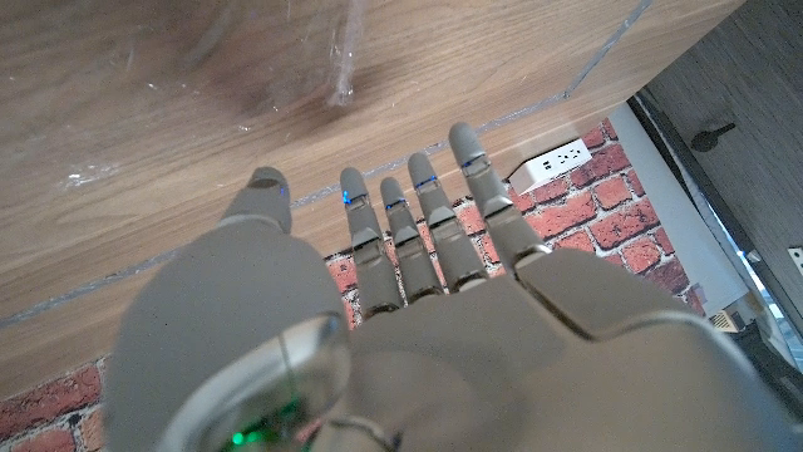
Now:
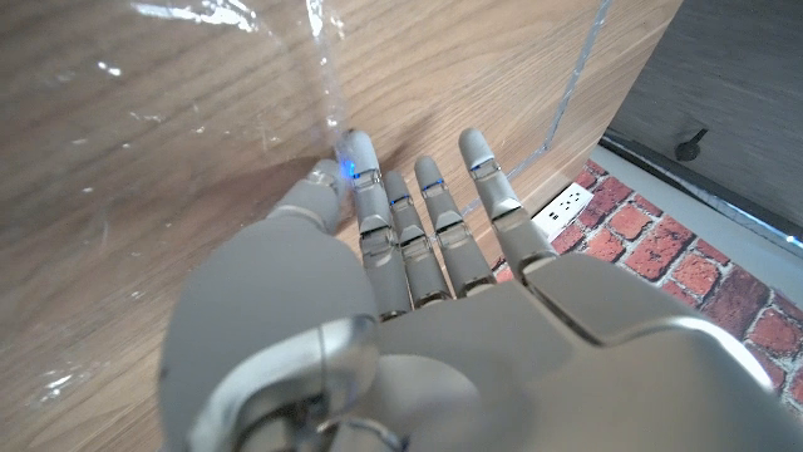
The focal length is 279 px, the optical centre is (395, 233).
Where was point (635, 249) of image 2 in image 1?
[604, 218]
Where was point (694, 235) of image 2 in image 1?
[658, 223]
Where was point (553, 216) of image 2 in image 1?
[547, 166]
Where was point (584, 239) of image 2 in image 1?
[565, 195]
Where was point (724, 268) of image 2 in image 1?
[665, 257]
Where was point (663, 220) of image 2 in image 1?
[641, 201]
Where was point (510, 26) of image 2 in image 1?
out of view
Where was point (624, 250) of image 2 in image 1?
[594, 216]
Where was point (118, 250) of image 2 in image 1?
[138, 79]
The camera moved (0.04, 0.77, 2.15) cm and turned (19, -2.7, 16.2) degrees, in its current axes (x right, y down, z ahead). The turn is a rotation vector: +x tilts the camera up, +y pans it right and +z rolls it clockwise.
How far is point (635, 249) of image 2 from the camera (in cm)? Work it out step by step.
Same point in image 1: (604, 218)
Lens distortion: small
With the camera's turn undone = (604, 218) rotated by (-19, 2.7, -16.2) degrees = (626, 249)
Shift in x = 626 − 635 = -9 px, too small to triangulate
Estimated depth ≈ 59.2 cm
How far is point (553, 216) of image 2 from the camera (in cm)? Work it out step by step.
Same point in image 1: (547, 166)
Lens distortion: small
With the camera's turn undone = (547, 166) rotated by (-19, 2.7, -16.2) degrees = (545, 218)
Shift in x = 545 − 553 = -8 px, too small to triangulate
Estimated depth ≈ 54.0 cm
